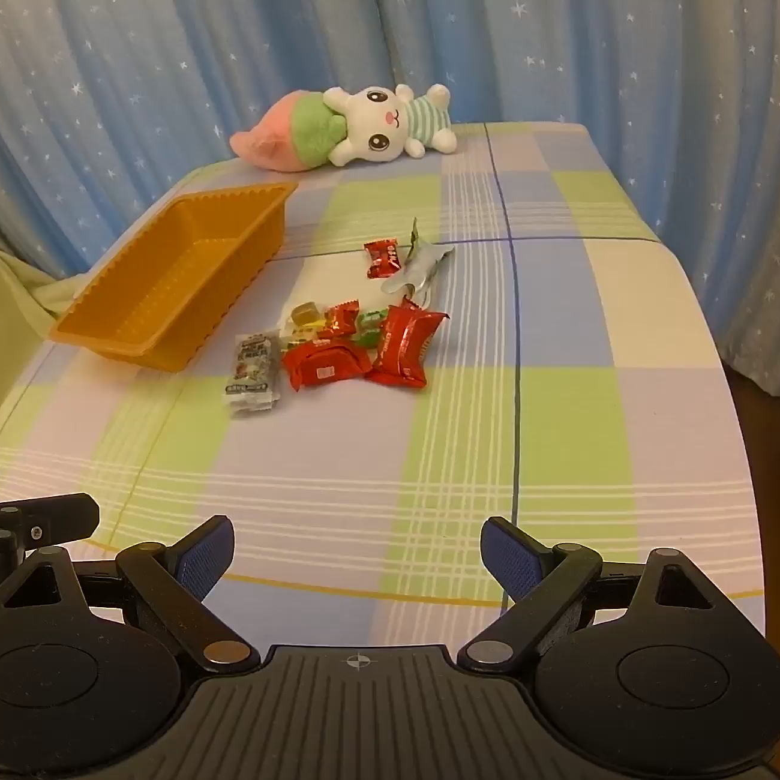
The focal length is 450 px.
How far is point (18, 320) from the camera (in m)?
1.129
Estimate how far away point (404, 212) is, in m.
0.485
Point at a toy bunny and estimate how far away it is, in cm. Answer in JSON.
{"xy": [387, 123], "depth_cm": 53.8}
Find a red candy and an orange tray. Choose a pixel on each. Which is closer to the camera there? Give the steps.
Red candy: pixel (410, 326), depth ≈ 31.4 cm
Orange tray: pixel (170, 285), depth ≈ 51.9 cm
Depths: 31.4 < 51.9
Closer to the camera: red candy
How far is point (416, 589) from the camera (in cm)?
24.0
